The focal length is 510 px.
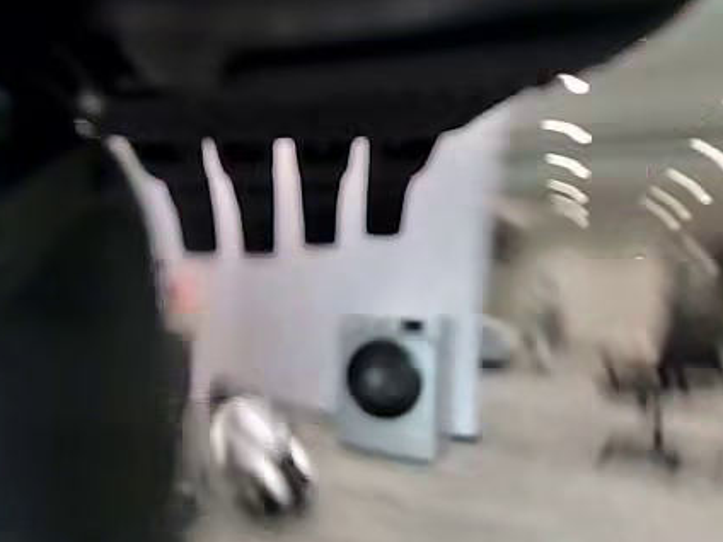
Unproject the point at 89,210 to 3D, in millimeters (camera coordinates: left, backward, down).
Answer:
(37, -67, -8)

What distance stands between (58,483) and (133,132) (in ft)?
0.177

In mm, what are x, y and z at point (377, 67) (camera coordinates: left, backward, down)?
(-2, -60, -24)

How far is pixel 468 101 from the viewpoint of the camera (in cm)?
7.1

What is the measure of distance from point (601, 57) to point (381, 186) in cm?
6.3

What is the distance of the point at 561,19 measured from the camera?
5.5 centimetres

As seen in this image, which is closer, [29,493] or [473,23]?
[473,23]

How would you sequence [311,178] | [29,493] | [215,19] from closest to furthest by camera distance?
1. [215,19]
2. [29,493]
3. [311,178]

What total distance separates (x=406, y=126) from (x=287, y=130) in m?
0.019

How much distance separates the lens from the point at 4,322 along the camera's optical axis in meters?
0.063

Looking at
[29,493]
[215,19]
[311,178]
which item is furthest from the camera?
[311,178]

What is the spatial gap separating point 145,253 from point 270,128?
2.8 cm

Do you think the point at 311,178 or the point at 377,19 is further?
the point at 311,178

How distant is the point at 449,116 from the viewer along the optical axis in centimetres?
7.7

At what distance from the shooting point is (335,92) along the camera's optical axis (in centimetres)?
6.5

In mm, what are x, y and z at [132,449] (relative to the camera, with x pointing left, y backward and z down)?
(37, -81, 29)

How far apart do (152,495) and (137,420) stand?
1.6 cm

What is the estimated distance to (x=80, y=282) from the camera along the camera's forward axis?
2.70 inches

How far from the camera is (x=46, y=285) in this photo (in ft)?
0.214

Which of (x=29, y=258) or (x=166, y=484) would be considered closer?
(x=29, y=258)

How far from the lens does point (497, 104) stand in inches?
2.94

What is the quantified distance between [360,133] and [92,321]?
0.049m

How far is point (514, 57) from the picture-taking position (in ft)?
0.195
